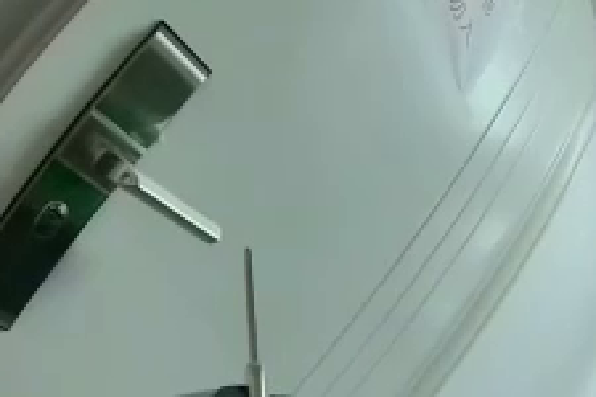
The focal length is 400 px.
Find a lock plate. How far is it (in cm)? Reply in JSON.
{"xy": [75, 186], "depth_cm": 33.7}
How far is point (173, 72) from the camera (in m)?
0.349
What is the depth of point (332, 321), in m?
0.566
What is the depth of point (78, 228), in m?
0.348
